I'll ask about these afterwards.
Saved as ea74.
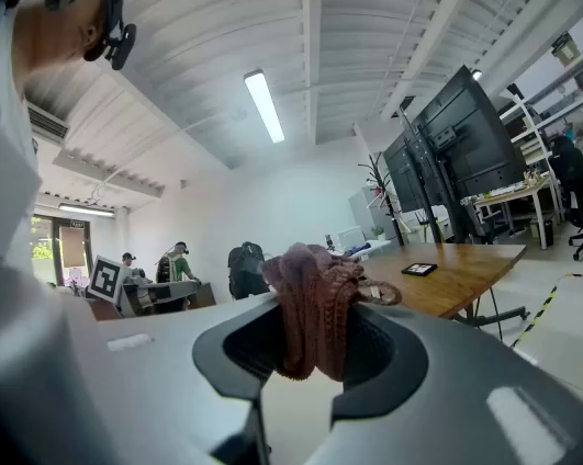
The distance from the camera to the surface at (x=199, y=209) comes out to 3.2 m.
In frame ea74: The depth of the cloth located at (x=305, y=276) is 0.1 m.
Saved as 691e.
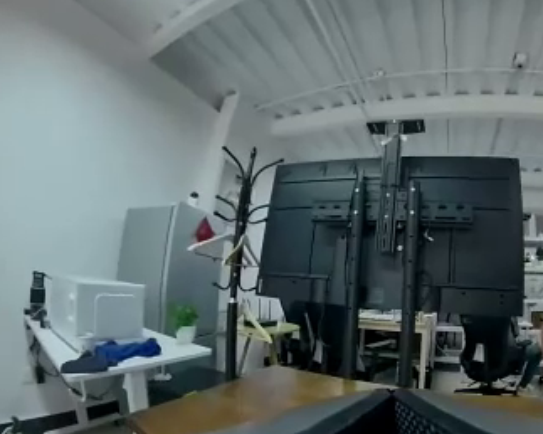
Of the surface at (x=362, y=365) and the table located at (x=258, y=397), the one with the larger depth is the surface at (x=362, y=365).
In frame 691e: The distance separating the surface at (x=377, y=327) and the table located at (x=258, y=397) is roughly 1.9 m.
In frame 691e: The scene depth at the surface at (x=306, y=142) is 3.3 m.
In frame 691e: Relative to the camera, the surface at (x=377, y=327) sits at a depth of 2.2 m.
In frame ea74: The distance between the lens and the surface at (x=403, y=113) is 0.9 m.
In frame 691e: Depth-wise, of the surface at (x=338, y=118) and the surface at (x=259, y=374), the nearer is the surface at (x=259, y=374).
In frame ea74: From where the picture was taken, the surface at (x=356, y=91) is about 1.8 m away.
